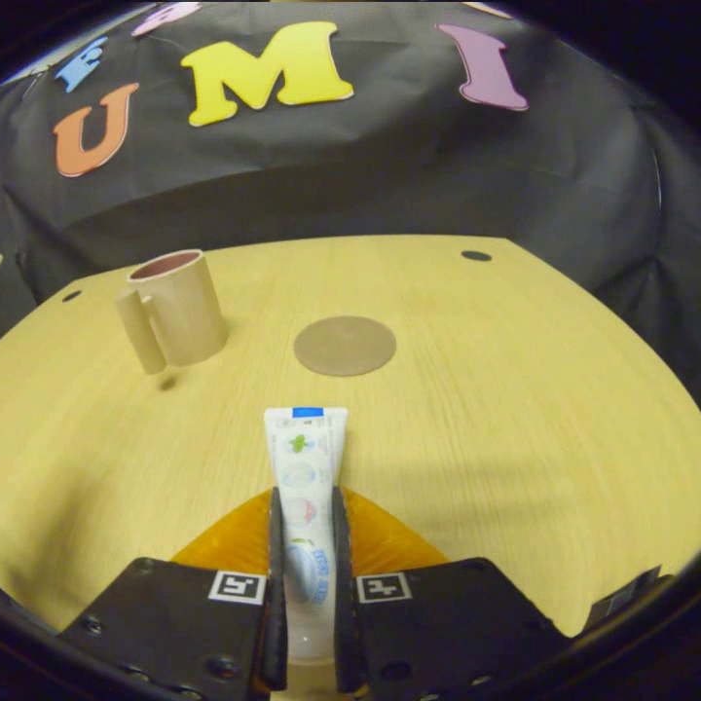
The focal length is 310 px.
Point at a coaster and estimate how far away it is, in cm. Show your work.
Location: (344, 347)
Opposite edges: (294, 346), (395, 346)
Apparent span = 395 - 294 = 101 px
Physical span ~ 9.5 cm
Depth = focal length * physical span / apparent span = 310 * 9.5 / 101 = 29.2 cm
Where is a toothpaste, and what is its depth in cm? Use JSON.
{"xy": [305, 429], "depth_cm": 15.7}
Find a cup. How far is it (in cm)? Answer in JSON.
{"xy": [166, 303], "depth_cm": 25.0}
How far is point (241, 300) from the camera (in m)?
0.399
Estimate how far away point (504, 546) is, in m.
0.118
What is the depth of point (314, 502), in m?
0.129
